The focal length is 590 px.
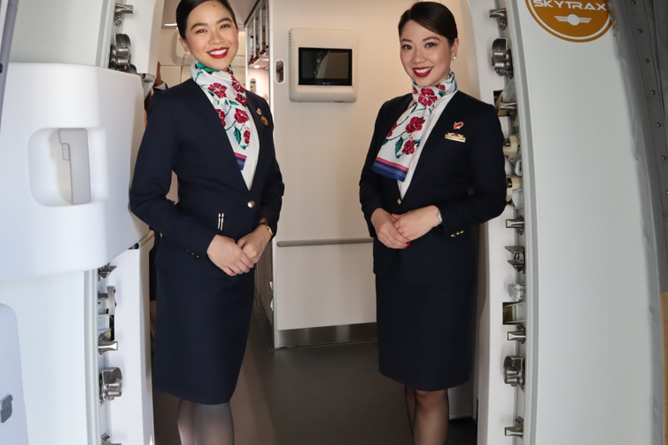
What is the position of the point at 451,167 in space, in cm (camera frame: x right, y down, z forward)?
(41, -19, 204)

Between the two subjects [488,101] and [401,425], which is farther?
[401,425]

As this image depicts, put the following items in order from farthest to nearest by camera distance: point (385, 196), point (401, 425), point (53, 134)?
point (401, 425)
point (385, 196)
point (53, 134)

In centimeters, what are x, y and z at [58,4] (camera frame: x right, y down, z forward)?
(-87, -69, 190)

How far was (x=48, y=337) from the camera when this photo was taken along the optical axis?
1.94 meters

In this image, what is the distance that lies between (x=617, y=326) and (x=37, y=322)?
6.15ft

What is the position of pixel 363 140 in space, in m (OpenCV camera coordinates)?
(0.21, -0.56, 4.04)

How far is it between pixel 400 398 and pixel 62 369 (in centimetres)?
188

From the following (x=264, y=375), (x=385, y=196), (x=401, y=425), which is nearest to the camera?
(x=385, y=196)

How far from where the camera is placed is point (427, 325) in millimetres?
2085

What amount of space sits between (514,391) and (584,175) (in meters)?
0.82

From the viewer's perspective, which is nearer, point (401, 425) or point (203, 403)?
point (203, 403)

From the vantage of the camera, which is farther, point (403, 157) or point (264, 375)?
point (264, 375)

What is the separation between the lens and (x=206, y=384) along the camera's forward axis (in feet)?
6.54

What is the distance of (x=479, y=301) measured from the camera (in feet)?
7.77

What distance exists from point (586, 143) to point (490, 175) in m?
0.32

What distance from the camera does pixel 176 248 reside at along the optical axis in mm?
1964

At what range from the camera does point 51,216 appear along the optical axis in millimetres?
1727

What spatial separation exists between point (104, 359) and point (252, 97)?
41.3 inches

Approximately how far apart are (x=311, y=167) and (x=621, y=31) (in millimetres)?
2359

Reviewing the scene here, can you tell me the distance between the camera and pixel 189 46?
6.51 ft

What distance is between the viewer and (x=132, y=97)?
1.97m

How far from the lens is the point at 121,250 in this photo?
1.94 metres
